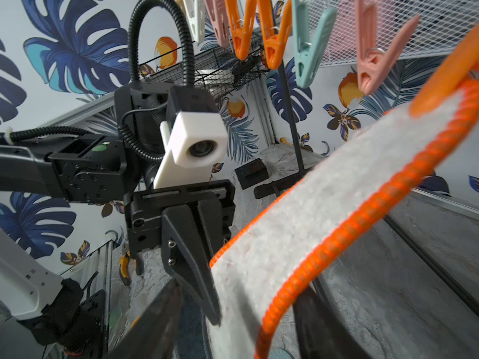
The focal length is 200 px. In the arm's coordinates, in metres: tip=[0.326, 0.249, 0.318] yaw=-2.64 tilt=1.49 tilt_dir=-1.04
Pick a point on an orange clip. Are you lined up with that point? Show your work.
Orange clip: pixel (472, 51)
Where the gripper would land if it went straight down: (239, 291)
Error right in the image ~ 0.096 m
Error up in the image ~ 0.018 m
Image right, in the arm's axes = (cos(yaw), sin(yaw)) = (cos(-2.64), sin(-2.64)) = (-0.877, -0.481)
Image up, in the arm's axes = (-sin(yaw), cos(yaw)) = (0.481, -0.877)
Move = error right * image right + error up * image up = 0.096 * (-0.877, -0.481) + 0.018 * (0.481, -0.877) = (-0.076, -0.062) m
New position = tip + move = (0.326, 0.249) + (-0.076, -0.062) = (0.250, 0.187) m
Distance to move = sqrt((-0.076)**2 + (-0.062)**2) = 0.098 m
Lined up (within 0.02 m)? 0.098 >= 0.02, so no
